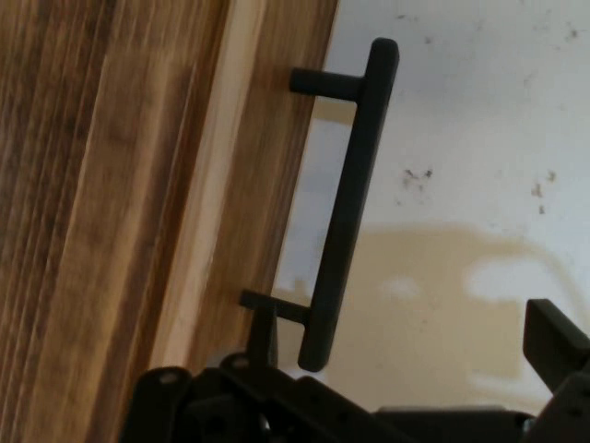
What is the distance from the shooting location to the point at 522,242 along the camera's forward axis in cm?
33.5

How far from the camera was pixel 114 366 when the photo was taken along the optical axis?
0.853 ft

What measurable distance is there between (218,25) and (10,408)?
0.213 m

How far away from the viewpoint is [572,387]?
11.1cm

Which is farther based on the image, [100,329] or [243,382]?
[100,329]

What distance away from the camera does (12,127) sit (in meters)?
0.286

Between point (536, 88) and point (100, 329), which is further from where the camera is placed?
point (536, 88)

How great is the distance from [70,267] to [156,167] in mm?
65

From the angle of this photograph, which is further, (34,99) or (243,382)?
(34,99)

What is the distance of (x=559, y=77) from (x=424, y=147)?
0.087 meters

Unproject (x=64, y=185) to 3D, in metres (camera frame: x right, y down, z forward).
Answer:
(-0.112, -0.017, 0.273)

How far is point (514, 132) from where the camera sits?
0.342 metres

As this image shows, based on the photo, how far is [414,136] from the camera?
0.360m

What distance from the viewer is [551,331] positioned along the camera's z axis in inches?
6.00

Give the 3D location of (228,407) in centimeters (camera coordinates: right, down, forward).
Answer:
(-1.4, 3.9, 11.6)

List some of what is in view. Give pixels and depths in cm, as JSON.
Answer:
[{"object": "handle", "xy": [346, 204], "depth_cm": 30.0}]

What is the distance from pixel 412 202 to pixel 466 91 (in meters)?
0.076

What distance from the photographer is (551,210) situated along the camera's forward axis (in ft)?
1.088
